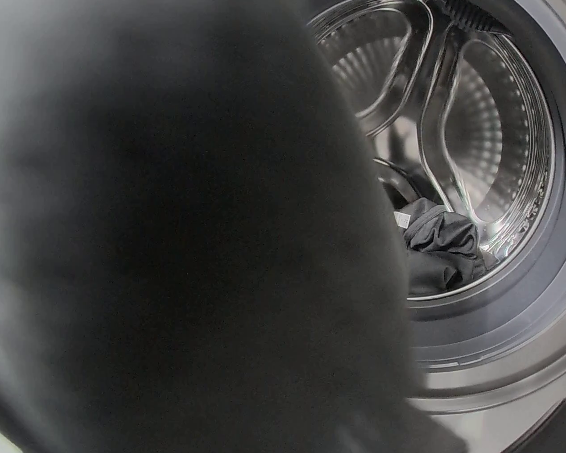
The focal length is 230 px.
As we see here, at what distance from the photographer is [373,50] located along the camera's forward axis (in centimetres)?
33.1

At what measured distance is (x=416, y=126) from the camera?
1.096 ft

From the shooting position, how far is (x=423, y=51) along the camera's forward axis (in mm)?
295

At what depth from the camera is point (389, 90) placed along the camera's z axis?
0.339 meters

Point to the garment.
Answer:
(123,215)

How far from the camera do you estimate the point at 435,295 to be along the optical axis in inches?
8.81

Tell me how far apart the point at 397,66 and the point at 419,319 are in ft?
1.222

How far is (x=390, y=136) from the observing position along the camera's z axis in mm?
363

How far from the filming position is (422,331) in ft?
0.650

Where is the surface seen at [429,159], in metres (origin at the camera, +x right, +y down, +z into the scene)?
(0.241, -0.105, 0.344)

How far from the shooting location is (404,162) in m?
0.366

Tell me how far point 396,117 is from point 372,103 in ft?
0.157

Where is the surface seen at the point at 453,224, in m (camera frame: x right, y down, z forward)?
(0.231, -0.001, 0.284)

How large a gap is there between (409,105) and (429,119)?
3.8 cm

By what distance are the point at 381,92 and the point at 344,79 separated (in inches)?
2.80
